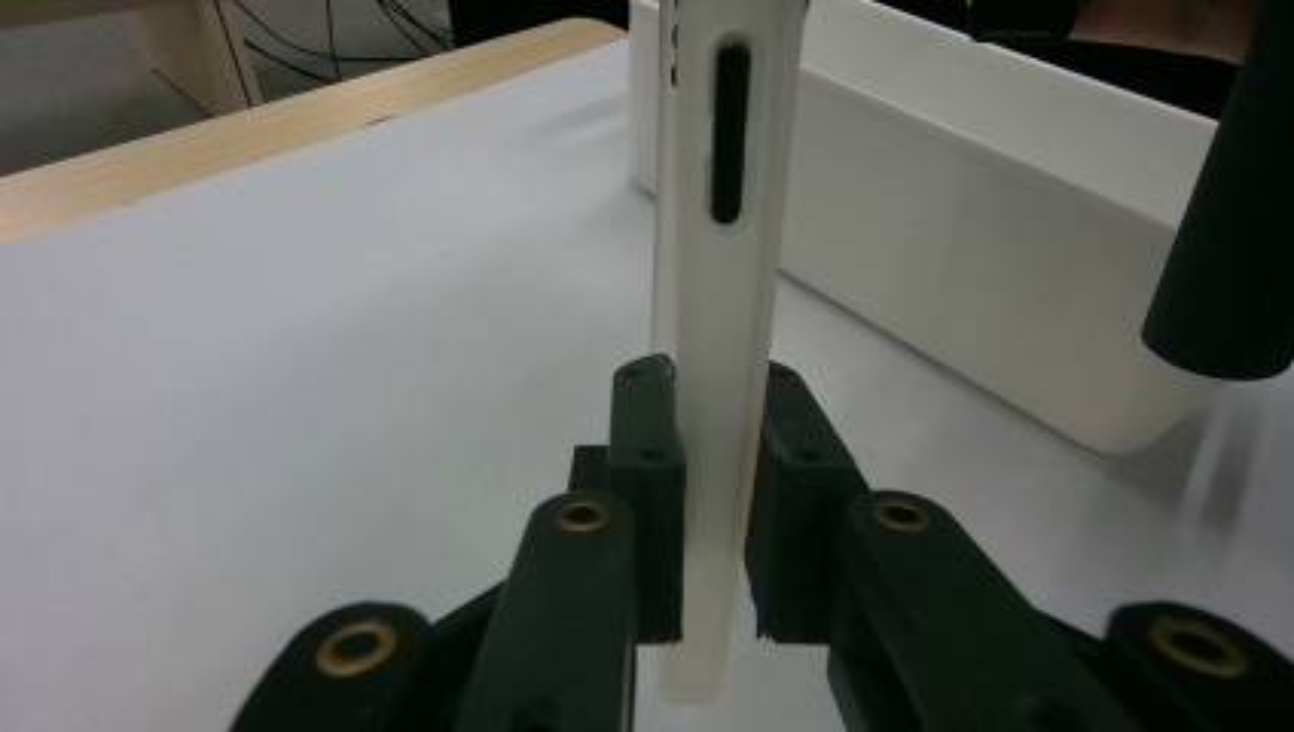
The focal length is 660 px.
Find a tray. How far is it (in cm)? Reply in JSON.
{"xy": [978, 260], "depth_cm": 24.1}
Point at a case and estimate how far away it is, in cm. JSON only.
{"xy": [718, 379], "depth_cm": 7.6}
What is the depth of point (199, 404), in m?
0.230
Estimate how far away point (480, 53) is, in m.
0.504
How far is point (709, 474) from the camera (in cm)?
8.3
